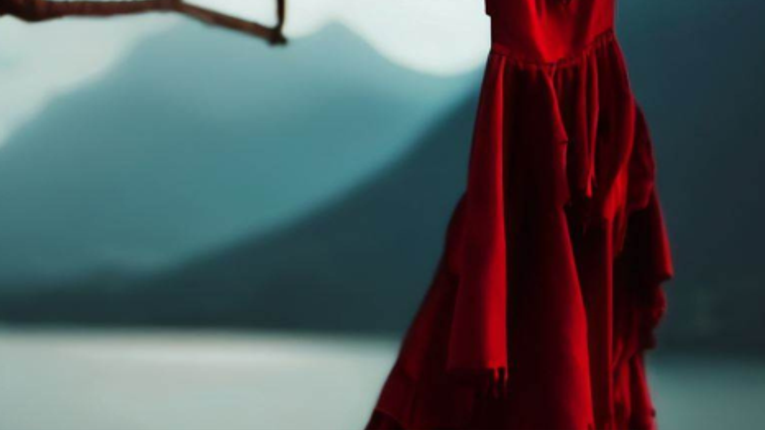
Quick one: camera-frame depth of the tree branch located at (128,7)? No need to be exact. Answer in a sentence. It's about 4.1 m away.
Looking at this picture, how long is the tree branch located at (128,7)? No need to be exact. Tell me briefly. Around 0.6 m, longest side.
